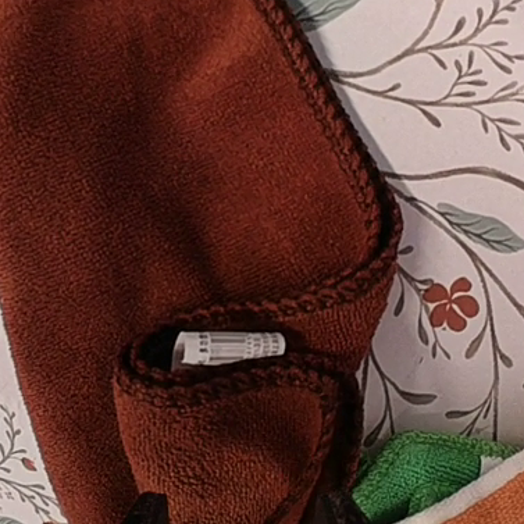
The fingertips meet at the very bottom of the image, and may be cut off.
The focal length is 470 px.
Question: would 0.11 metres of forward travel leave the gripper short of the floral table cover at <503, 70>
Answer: no

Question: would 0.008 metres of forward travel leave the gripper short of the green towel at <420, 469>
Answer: yes

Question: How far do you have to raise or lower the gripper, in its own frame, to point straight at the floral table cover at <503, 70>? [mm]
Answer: The up/down move of the end effector in its own frame that lines it up with the floral table cover at <503, 70> is 90 millimetres up.

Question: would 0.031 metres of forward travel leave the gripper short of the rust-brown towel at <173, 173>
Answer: yes

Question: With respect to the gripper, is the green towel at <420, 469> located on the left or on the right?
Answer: That's right.

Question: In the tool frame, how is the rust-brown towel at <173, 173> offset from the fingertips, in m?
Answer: In the end effector's own frame, reaching the rust-brown towel at <173, 173> takes a move of 0.017 metres to the left, 0.058 metres up and 0.057 metres forward.

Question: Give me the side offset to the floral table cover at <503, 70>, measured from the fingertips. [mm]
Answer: For the floral table cover at <503, 70>: 73 millimetres to the right.

